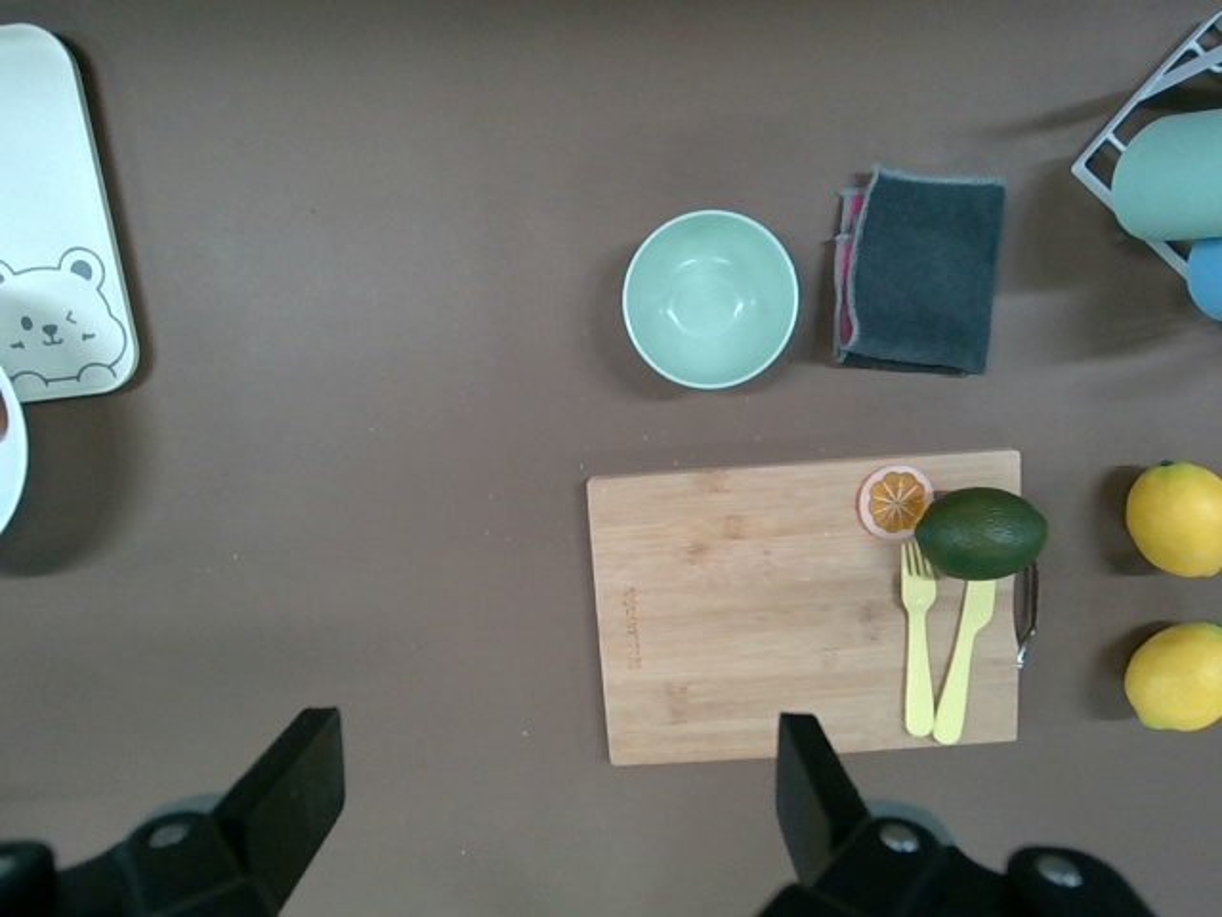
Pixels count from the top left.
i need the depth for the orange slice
559 mm
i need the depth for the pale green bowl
541 mm
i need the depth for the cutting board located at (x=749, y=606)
579 mm
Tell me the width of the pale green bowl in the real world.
120 mm
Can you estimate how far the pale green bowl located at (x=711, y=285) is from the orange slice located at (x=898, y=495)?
212 mm
